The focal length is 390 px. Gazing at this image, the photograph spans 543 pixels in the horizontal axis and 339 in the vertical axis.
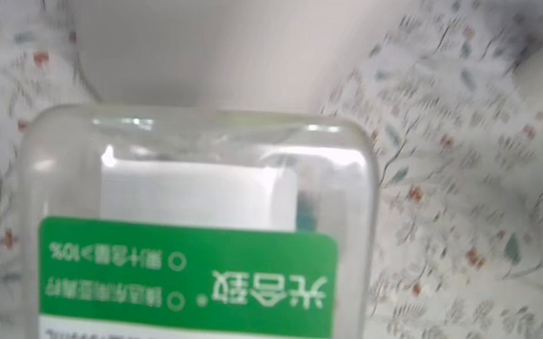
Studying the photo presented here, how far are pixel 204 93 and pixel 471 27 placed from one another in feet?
1.711

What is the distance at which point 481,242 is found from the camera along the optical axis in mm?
445

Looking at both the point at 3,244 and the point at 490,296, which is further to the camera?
the point at 490,296

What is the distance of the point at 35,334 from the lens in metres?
0.058

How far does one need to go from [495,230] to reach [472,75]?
0.670ft

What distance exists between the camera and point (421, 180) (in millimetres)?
453

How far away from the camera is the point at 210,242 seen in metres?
0.062

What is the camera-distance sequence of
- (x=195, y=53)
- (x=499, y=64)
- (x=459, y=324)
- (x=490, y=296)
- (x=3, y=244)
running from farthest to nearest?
(x=499, y=64) → (x=490, y=296) → (x=459, y=324) → (x=3, y=244) → (x=195, y=53)

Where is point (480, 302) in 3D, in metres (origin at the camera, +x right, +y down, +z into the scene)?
(0.181, 0.113, 0.412)

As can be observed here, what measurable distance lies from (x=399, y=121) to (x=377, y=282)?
18.3cm

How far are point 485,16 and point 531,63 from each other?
10.2 cm

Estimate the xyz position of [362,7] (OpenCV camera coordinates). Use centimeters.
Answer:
(3.5, -6.4, 17.7)

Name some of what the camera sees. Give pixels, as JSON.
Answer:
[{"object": "lime-label bottle", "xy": [200, 299]}]

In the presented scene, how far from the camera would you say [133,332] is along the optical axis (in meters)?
0.060

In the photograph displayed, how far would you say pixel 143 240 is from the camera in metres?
0.060

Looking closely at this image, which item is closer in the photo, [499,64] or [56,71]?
[56,71]

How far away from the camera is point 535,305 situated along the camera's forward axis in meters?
0.435

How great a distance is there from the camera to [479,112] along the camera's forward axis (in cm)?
53.9
